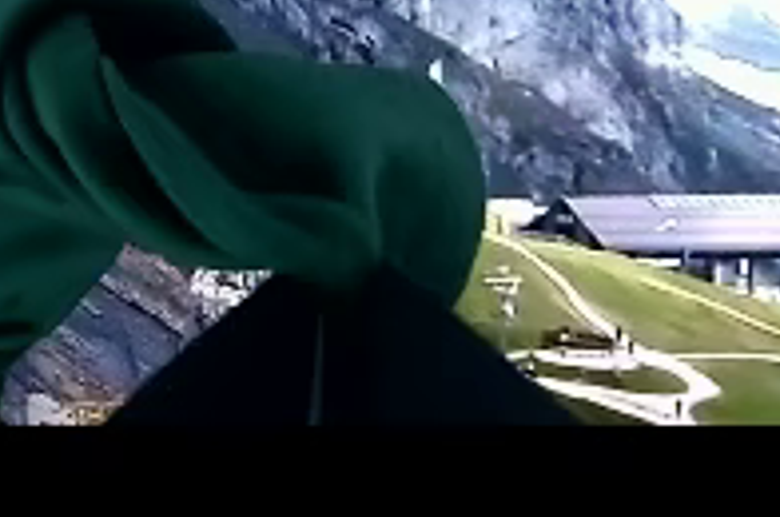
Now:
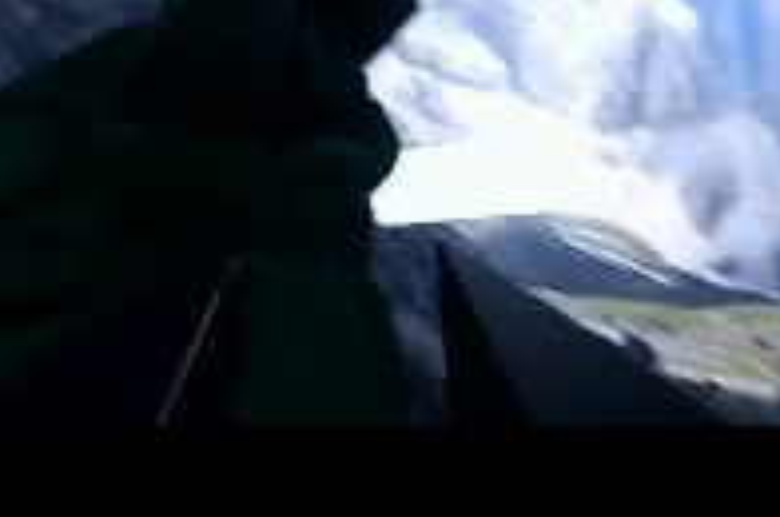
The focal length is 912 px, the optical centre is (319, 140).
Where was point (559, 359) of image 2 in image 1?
on the gripper
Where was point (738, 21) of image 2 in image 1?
out of view
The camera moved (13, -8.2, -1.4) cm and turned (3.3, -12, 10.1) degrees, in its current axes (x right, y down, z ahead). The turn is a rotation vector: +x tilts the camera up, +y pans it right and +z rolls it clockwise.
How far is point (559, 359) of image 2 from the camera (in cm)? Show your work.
Match in image 1: it moves with the camera, so can't triangulate
Estimated depth ≈ 11.5 cm
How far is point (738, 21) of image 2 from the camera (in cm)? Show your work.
Match in image 1: out of view, so can't triangulate
Estimated depth ≈ 22.8 cm
